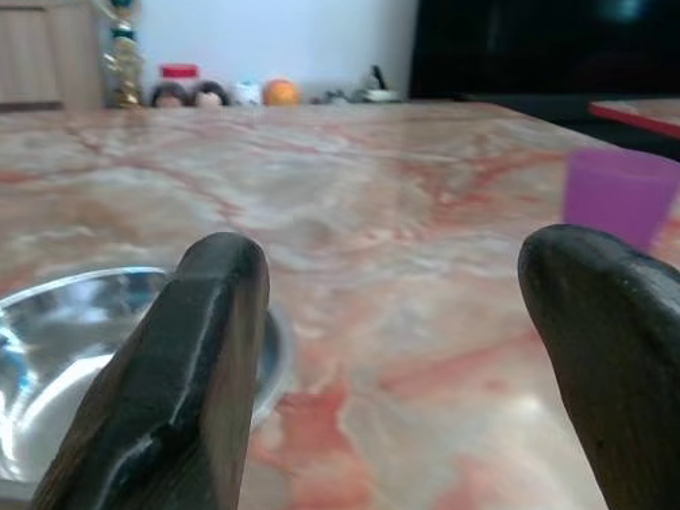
From the lens, pixel [39, 199] is about 494 millimetres away.
Going straight from pixel [325, 315] to pixel [506, 197] covers 290 millimetres.
Depth-wise, pixel [325, 315] exceeds pixel [97, 285] by 79 millimetres.
In terms of distance to the camera, between pixel [506, 197] and pixel [12, 323] the larger belongs to pixel [506, 197].
Measured point to point, pixel [39, 199] and pixel [12, 323] are 306 millimetres apart.
Seen from the camera, pixel [646, 288] lies at a depth of 72 millimetres.
A string stretched from pixel [646, 288] to pixel [97, 285] would measure 242 millimetres.
